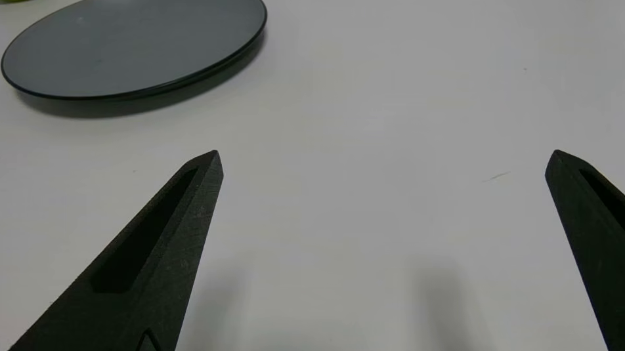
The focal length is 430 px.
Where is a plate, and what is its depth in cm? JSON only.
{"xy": [132, 39], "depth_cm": 39.5}
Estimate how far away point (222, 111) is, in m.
0.314
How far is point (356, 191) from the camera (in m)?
0.248
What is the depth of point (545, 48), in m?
0.366
